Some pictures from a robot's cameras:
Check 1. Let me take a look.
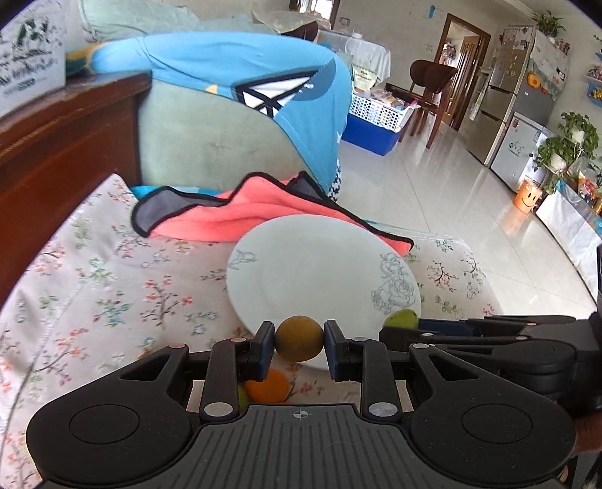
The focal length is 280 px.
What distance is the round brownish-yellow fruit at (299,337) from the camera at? About 13.7 centimetres
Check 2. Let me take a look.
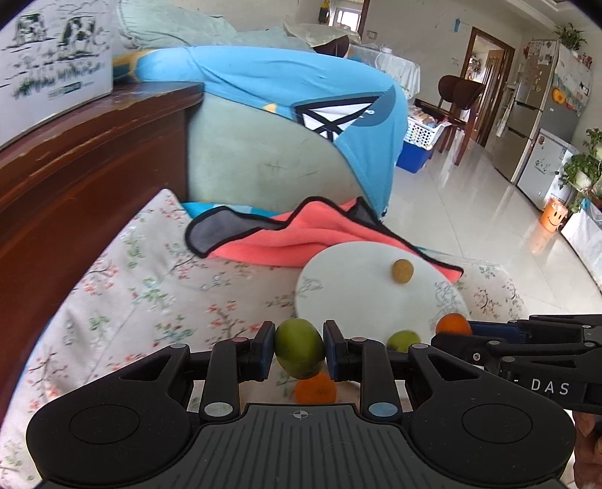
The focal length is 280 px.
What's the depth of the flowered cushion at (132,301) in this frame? About 24.8 centimetres
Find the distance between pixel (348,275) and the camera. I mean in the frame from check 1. About 30.8 centimetres
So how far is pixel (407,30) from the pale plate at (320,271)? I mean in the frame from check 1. About 485.5 centimetres
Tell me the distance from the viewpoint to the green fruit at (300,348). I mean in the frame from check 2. About 13.2 centimetres
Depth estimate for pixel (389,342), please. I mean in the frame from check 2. About 24.1 centimetres
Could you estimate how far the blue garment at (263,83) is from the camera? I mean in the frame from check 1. About 30.9 centimetres
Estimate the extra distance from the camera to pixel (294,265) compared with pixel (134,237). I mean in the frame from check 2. About 6.0 centimetres
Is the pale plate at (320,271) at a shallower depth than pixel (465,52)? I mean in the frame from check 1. Yes
